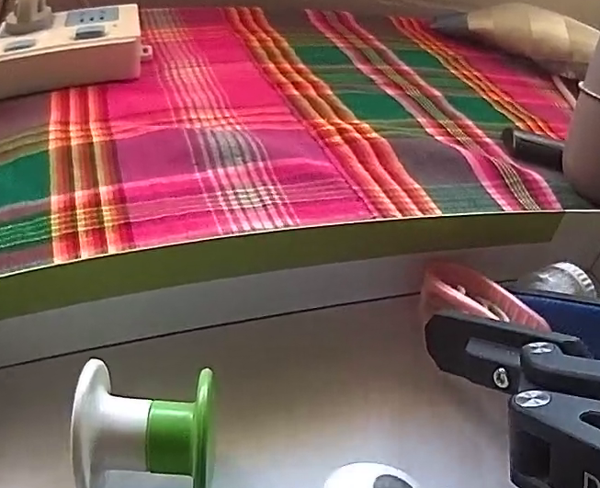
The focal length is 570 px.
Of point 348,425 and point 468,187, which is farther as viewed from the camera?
point 468,187

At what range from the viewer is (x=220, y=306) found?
6.57 inches

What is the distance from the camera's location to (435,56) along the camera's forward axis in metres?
0.409

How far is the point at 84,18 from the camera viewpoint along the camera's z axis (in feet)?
1.039

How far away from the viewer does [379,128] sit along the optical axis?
0.291 metres

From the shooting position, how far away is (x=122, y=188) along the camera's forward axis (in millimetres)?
225

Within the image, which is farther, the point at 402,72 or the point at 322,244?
the point at 402,72

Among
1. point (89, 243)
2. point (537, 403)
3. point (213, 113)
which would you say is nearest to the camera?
point (537, 403)

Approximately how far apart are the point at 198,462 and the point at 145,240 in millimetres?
108

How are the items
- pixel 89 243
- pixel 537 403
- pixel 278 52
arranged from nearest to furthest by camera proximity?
1. pixel 537 403
2. pixel 89 243
3. pixel 278 52

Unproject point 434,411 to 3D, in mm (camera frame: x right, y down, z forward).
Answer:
(40, 49, 159)

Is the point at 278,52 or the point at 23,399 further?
the point at 278,52

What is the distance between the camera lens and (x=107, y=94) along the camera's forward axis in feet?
0.948

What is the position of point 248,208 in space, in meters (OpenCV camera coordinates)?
(-0.020, -0.014, 0.224)

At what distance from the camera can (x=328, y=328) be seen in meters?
0.177

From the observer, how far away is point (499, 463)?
0.147 m

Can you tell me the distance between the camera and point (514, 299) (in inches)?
6.60

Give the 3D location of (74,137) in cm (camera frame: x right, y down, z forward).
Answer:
(-10.5, -5.4, 24.9)

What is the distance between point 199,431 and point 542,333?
0.282 feet

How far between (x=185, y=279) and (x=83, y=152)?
0.389 feet

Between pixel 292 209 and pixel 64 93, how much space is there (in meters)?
0.156

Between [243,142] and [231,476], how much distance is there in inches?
6.54

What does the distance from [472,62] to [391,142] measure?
18.8 cm
